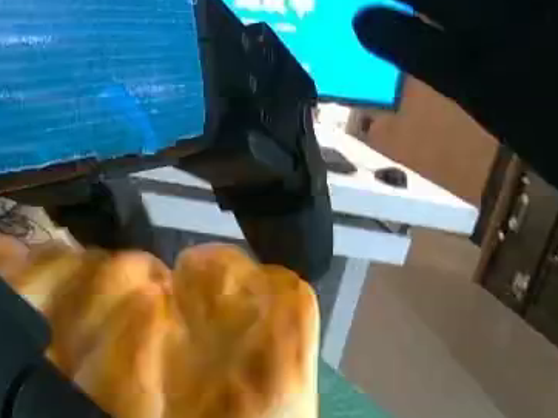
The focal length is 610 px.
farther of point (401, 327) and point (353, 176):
Point (401, 327)
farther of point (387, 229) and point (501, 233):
Point (501, 233)
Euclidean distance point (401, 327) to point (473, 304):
0.60 m
